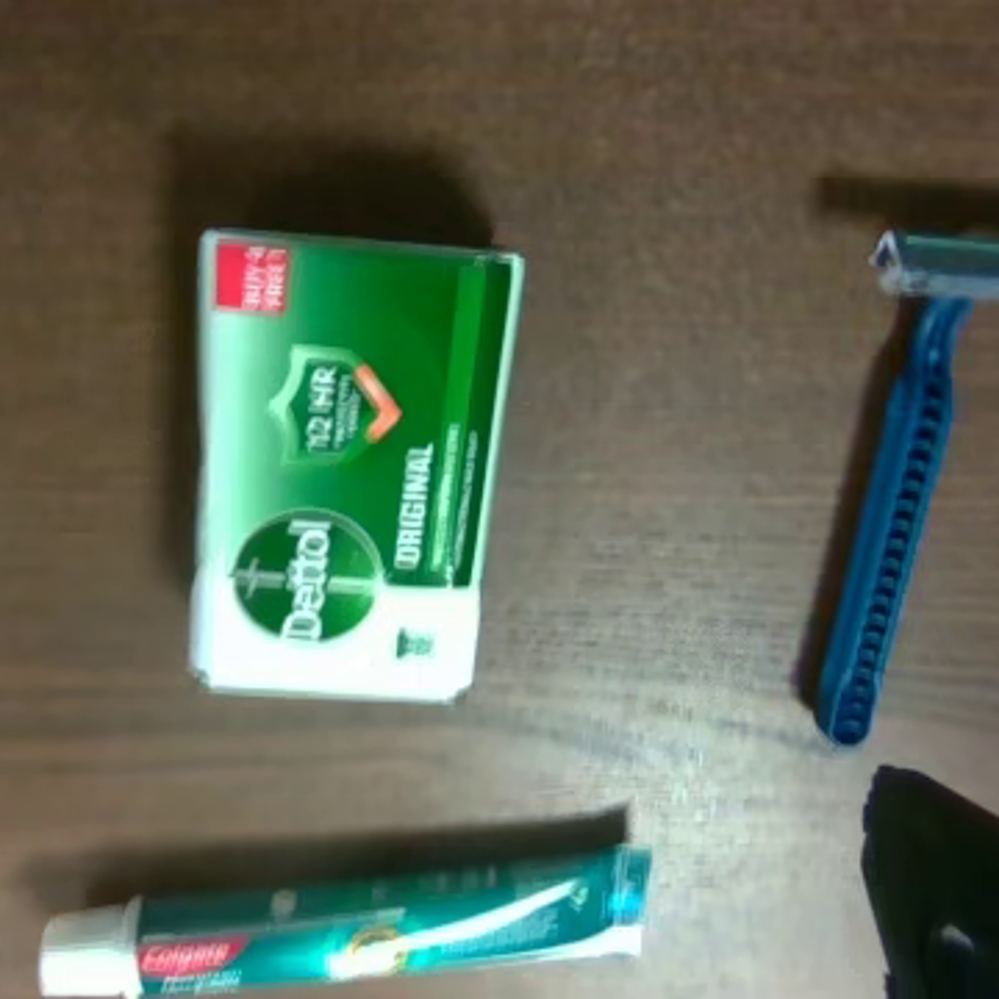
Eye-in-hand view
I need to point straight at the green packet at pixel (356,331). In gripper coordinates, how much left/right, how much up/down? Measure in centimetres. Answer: 0.6cm to the left, 3.2cm up
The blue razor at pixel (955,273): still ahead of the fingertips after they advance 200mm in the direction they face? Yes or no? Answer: No
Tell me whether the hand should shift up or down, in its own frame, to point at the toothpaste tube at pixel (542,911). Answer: Down
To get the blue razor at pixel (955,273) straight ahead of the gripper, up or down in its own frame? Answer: Up
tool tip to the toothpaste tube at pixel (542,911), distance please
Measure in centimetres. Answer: Roughly 14.2cm
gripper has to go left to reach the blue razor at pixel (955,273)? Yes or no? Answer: No
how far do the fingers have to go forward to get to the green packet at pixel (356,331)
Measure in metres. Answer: Roughly 0.083m
